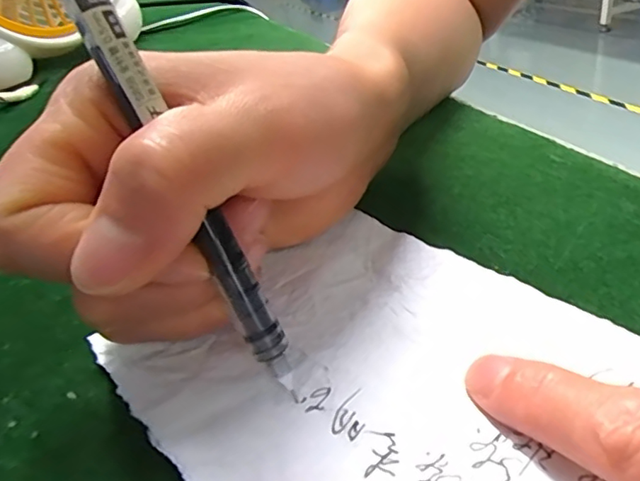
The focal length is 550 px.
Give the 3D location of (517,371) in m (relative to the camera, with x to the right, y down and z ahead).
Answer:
(0.044, 0.029, 0.124)

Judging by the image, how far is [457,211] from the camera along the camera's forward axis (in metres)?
0.21

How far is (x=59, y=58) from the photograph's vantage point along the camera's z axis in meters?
0.50

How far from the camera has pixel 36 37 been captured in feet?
1.51

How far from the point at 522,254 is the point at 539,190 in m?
0.04

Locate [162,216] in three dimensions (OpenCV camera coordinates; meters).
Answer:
(-0.032, -0.005, 0.113)

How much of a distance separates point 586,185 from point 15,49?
17.77 inches

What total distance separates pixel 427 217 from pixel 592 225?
0.188 feet

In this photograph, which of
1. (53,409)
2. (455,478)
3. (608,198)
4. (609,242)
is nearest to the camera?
(455,478)

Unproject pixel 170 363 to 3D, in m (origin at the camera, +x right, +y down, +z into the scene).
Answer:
(-0.040, 0.033, 0.155)

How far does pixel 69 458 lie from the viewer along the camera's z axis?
13.8 centimetres

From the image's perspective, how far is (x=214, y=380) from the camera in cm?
14.6

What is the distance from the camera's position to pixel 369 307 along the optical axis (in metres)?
0.17

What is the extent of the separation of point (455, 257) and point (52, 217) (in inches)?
4.49

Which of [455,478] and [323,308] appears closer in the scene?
[455,478]

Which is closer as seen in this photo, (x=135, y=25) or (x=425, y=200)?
(x=425, y=200)

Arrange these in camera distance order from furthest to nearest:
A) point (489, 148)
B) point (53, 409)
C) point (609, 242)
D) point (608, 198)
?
point (489, 148), point (608, 198), point (609, 242), point (53, 409)

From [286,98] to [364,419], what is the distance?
0.259 feet

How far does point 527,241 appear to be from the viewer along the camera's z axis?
0.19 meters

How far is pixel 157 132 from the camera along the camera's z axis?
0.12m

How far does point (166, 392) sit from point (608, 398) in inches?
3.98

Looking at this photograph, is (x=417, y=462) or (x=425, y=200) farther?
(x=425, y=200)

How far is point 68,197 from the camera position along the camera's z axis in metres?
0.12
